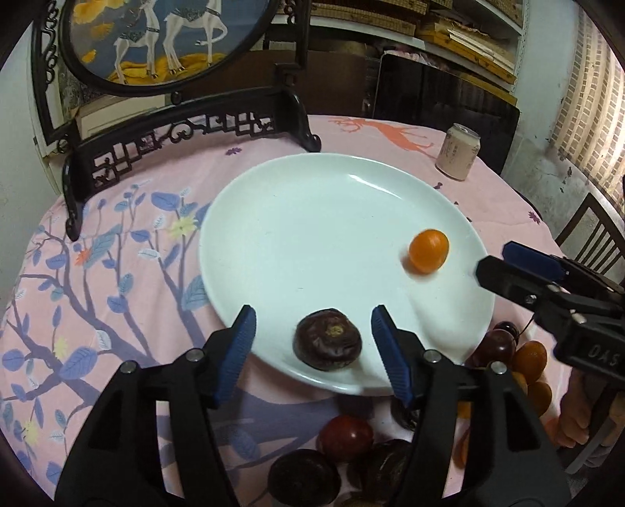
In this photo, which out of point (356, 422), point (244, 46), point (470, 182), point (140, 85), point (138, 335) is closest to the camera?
point (356, 422)

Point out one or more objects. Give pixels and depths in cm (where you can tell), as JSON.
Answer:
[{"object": "white plate", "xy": [313, 218], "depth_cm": 23.5}, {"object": "small orange fruit", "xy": [429, 250], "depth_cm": 18.0}, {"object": "carved black stand", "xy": [188, 129], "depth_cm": 28.6}, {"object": "chair", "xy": [597, 231]}, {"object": "dark wrinkled fruit", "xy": [327, 339], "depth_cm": 12.7}]

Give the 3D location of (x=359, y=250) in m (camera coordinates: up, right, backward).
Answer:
(-0.002, 0.042, -0.213)

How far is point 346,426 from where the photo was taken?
101 millimetres

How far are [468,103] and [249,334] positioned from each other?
1388 millimetres

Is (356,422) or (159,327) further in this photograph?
(159,327)

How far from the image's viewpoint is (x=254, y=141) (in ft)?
1.171

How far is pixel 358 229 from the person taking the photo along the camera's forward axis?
23.1 cm

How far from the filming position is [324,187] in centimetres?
26.4

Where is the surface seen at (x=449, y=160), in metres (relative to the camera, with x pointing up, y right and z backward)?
(0.148, 0.234, -0.343)

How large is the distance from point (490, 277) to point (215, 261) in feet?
0.573

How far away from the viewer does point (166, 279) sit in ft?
0.569

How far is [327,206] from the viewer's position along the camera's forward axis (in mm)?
248

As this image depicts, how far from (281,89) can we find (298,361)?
14.61 inches

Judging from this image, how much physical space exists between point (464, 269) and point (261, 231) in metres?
0.195

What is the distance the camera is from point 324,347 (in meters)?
0.124

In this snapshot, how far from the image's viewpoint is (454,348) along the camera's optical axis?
0.438ft

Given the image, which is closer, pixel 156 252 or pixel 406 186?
pixel 156 252
